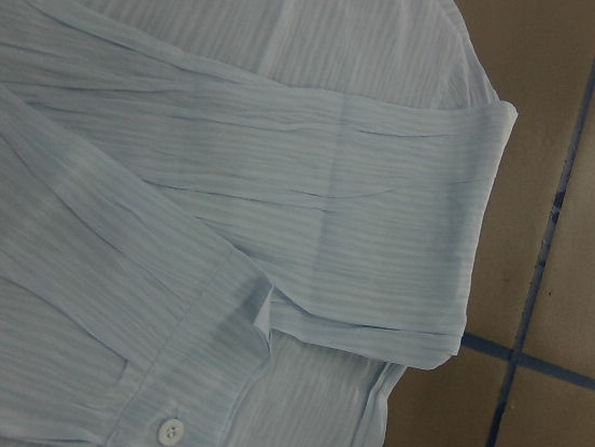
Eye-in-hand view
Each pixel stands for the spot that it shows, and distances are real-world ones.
The spot at pixel <473, 1> and the spot at pixel <522, 420> are 32 cm apart.
The depth of the spot at pixel <269, 236> is 27 cm.
The spot at pixel <420, 23> and the spot at pixel <376, 130> sit about 8 cm from each other.
Of the spot at pixel <153, 294> and the spot at pixel <473, 1>, the one farther from the camera is the spot at pixel <473, 1>.
From the viewpoint of this photo, the spot at pixel <522, 420> is 39 cm away.
The range from the camera to the spot at pixel <380, 250> is 30 cm.
The spot at pixel <420, 23> sits 32 cm from the camera.
Measured in 3D, the distance from the spot at pixel <269, 236> to the spot at pixel <380, 250> is 7 cm.
